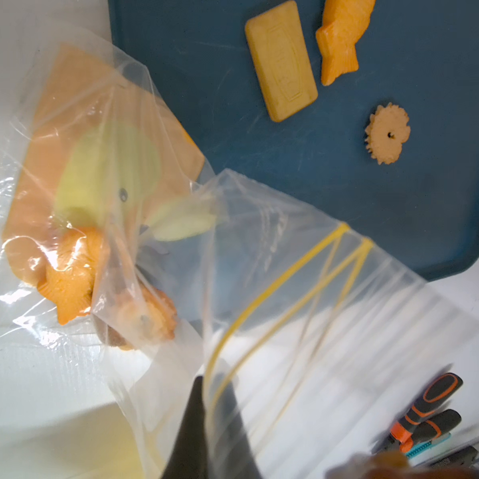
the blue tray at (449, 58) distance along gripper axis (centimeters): 20
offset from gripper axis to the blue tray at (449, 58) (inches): 8 to the right, then 4 up
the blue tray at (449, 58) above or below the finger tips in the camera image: above
